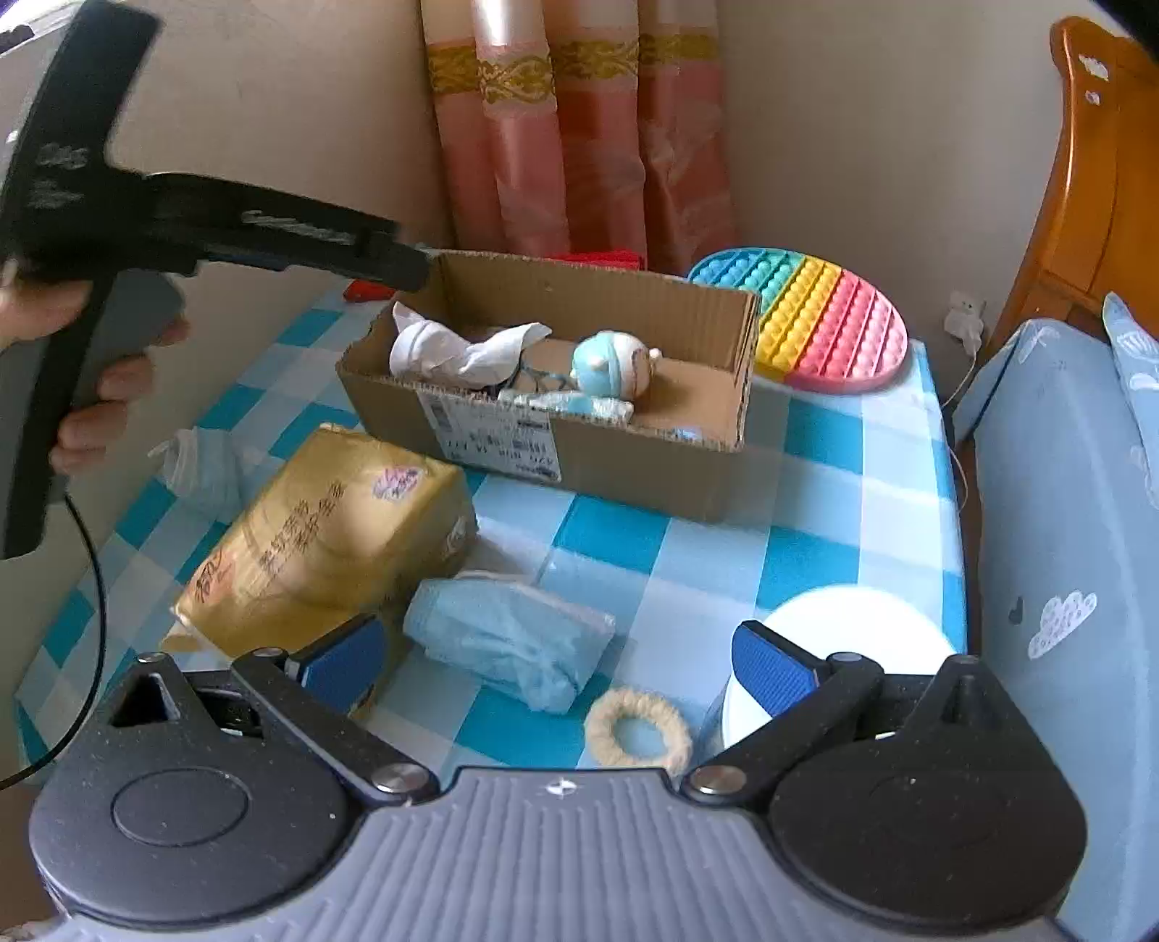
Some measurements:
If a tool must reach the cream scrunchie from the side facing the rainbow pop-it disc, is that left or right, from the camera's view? right
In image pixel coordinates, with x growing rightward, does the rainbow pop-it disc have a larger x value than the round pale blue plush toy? yes
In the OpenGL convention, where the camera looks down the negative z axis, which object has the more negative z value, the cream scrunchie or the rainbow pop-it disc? the rainbow pop-it disc
